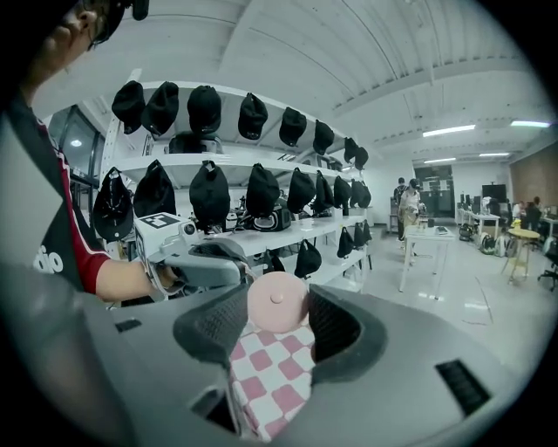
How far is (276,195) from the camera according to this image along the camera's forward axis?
0.558m

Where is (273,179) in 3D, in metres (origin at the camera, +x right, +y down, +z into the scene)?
(-0.021, -0.182, 0.543)

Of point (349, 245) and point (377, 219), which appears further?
point (377, 219)

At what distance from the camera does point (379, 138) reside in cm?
260.5

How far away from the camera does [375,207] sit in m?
3.843

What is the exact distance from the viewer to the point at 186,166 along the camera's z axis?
453mm

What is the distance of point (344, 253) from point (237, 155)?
1.004m

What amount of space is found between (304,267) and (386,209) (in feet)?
14.681

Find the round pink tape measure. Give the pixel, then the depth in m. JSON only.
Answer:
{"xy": [275, 306], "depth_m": 0.103}

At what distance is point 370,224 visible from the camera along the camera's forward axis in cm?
404.1

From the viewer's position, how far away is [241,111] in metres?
0.499

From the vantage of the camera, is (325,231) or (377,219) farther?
(377,219)

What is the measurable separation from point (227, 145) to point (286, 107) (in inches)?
25.97

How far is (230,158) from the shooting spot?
0.530 m

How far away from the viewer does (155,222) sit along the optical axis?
0.156 metres

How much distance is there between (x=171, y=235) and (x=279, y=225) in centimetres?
77.1

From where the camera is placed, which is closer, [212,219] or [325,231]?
[212,219]

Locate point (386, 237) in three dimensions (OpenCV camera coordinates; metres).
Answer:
(3.311, 0.479, 3.327)
